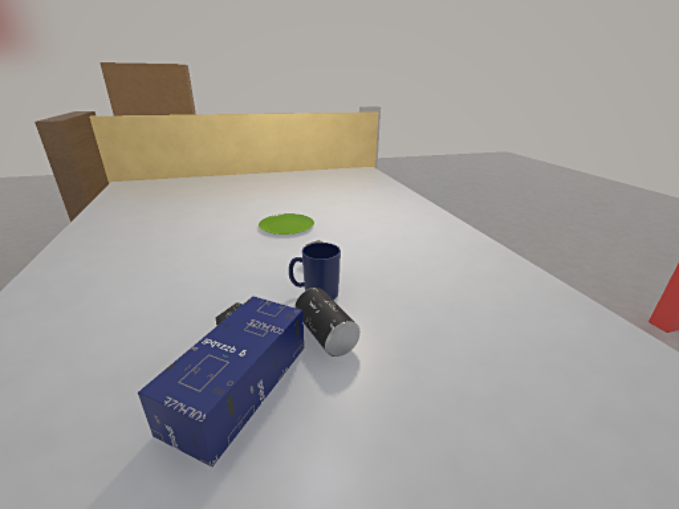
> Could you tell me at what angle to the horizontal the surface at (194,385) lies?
0°.
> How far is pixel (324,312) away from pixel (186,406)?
24.5 cm.
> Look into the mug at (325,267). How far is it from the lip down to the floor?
9.3 cm.
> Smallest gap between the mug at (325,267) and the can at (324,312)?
3.0 cm.
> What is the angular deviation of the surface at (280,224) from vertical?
88°.
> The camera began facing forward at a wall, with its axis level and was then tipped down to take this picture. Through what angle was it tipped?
27°.
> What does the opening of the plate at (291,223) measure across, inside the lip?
15.9 cm.
